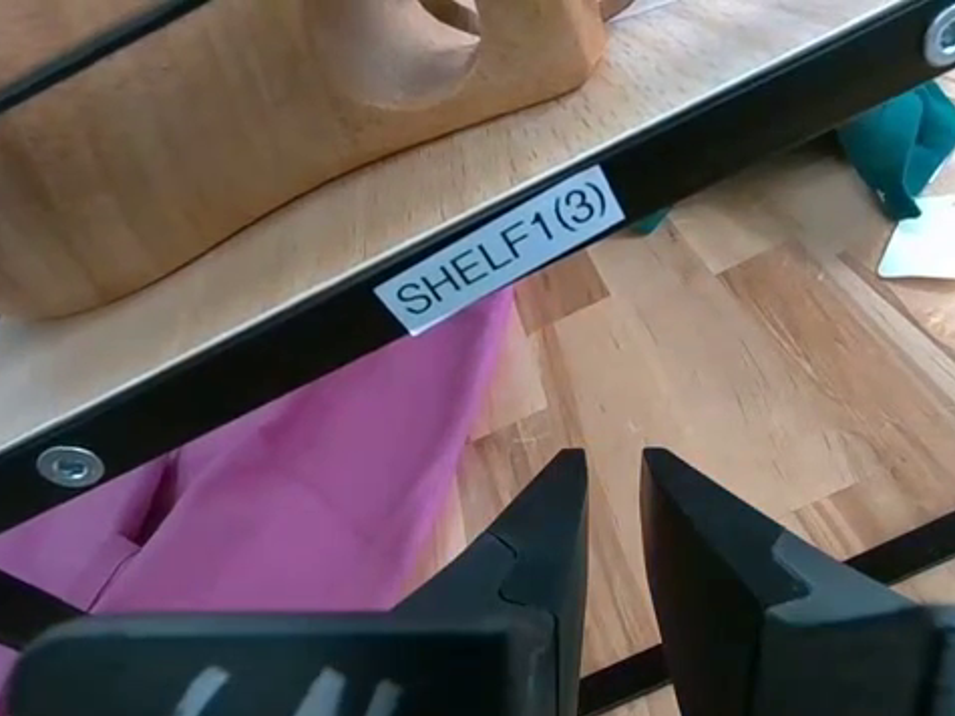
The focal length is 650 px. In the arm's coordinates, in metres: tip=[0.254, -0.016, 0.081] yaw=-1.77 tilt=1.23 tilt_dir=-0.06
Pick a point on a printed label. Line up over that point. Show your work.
Printed label: pixel (503, 246)
Where the gripper would land: (620, 472)
Gap right in the image ≈ -0.001 m
Gap up in the image ≈ 0.003 m
Image right, in the arm's axes = (cos(yaw), sin(yaw)) = (cos(-1.77), sin(-1.77)) = (-0.198, -0.980)
Image up, in the arm's axes = (-sin(yaw), cos(yaw)) = (0.980, -0.198)
Move = gap right × image right + gap up × image up = -0.001 × (-0.198, -0.980) + 0.003 × (0.980, -0.198) = (0.003, 0.000) m
Goal = tip + move = (0.254, -0.016) + (0.003, 0.000) = (0.257, -0.016) m
Length of the move = √(0.003² + 0.000²) = 0.003 m
Lined up before moving (within 0.02 m)? 0.003 < 0.02, so yes
